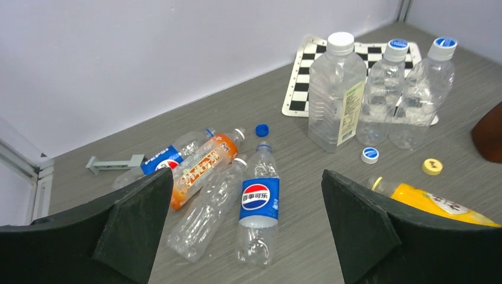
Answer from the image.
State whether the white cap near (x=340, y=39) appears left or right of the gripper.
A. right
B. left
A. right
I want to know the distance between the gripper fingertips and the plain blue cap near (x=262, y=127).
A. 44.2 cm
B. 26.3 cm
A. 44.2 cm
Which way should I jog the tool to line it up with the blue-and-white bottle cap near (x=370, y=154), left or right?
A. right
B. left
A. right
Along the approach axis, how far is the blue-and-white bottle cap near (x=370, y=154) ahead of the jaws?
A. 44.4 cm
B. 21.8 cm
B. 21.8 cm
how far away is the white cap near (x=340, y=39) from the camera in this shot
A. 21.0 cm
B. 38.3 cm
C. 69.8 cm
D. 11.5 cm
B. 38.3 cm
